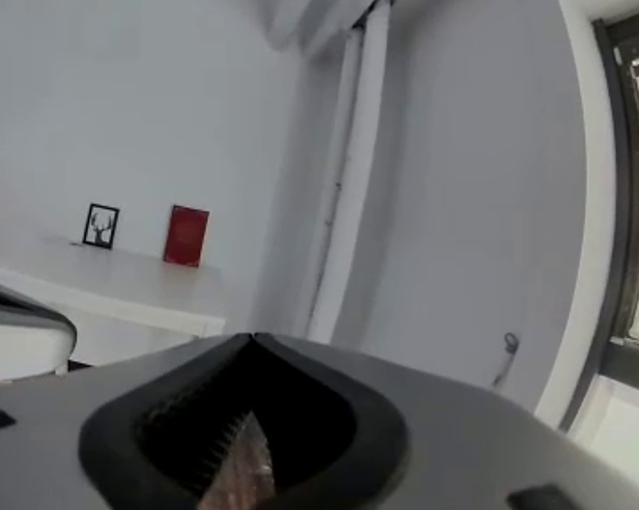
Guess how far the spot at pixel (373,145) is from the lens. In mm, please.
912 millimeters
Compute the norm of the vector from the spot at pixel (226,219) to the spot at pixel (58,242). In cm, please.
83 centimeters
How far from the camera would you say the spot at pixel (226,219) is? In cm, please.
125 centimeters
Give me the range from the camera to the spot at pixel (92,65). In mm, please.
836 millimeters
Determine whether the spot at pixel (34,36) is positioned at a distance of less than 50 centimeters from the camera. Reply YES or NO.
NO
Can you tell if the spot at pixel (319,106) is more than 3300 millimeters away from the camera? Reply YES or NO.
NO
